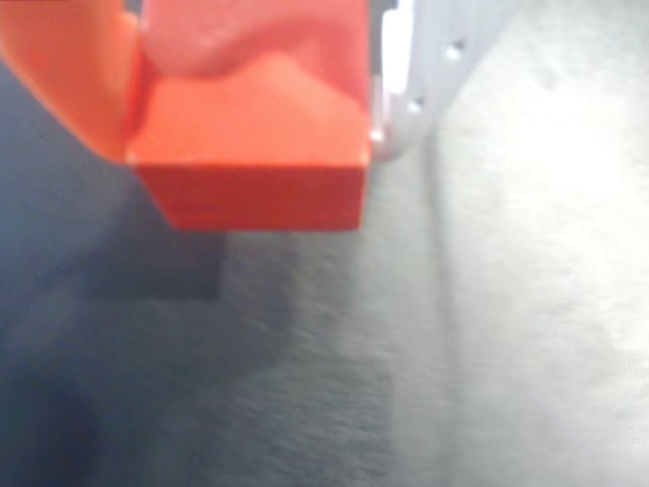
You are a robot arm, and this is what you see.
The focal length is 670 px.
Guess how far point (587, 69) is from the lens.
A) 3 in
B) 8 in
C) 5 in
C
